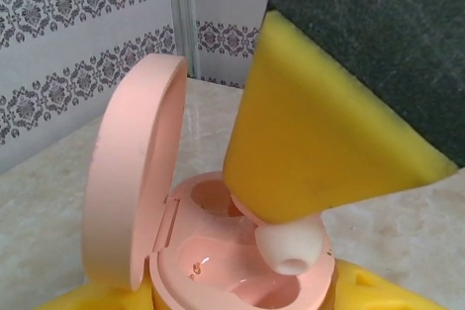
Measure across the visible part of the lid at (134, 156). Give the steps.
Actual size ~ 4.4 cm
Opposite edges: (110, 281), (154, 54)
Apparent size = sqrt((154 - 110)**2 + (281 - 54)**2) = 231 px
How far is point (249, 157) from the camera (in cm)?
7.1
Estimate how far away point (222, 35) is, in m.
0.86
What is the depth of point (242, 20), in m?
0.81
